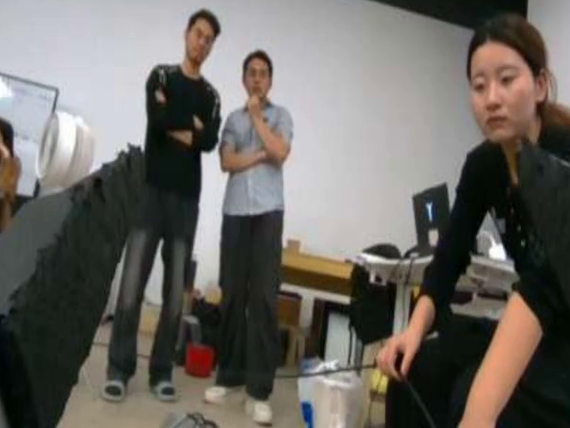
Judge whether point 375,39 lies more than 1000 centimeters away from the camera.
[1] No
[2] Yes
1
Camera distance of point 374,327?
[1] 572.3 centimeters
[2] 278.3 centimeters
2
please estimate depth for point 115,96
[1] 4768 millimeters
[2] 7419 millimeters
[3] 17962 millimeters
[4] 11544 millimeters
1
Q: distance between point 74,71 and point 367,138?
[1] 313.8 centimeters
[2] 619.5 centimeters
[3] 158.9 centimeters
1
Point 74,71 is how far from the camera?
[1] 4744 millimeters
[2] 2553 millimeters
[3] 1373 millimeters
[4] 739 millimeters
1
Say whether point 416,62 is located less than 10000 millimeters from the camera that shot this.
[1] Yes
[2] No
1
